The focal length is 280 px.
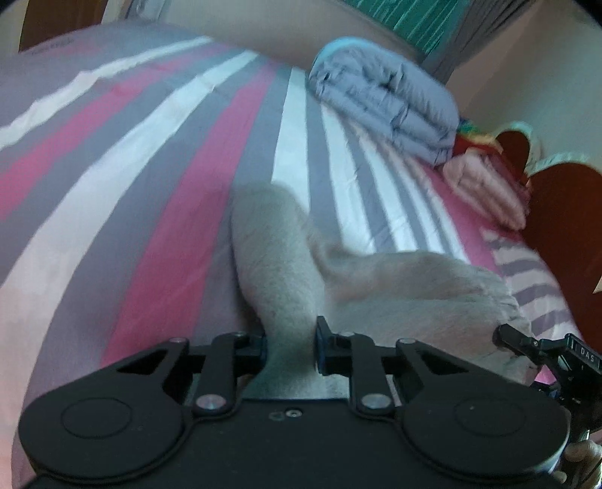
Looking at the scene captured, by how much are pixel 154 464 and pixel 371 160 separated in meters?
0.599

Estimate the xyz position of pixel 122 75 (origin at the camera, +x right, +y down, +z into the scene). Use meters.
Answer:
(-0.298, -0.303, 0.332)

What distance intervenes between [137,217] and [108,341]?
3.95 inches

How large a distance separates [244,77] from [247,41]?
935 mm

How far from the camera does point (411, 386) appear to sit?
0.073 metres

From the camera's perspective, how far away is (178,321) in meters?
0.155

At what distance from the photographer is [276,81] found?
2.172ft

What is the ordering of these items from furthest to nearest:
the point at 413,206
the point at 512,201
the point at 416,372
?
1. the point at 512,201
2. the point at 413,206
3. the point at 416,372

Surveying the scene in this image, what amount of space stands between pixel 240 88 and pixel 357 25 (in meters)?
1.204

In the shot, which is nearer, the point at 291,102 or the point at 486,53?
the point at 291,102

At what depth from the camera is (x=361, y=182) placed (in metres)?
0.442

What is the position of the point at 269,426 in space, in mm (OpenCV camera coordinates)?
(-6, 38, 52)

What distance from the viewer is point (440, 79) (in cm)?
126.9

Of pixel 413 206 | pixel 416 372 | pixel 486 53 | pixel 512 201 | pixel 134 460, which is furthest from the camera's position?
pixel 486 53

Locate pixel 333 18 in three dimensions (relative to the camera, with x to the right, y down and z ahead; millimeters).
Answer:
(199, -1273, 1096)

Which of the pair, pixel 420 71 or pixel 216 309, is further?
pixel 420 71

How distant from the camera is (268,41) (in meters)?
1.172

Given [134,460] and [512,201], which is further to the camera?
[512,201]

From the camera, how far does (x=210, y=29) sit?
1.078 meters

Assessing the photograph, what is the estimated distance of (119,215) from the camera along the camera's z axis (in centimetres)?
17.6

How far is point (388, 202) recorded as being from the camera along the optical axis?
44.3cm

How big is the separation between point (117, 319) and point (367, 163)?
20.01 inches

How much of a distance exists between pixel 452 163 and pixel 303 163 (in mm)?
701
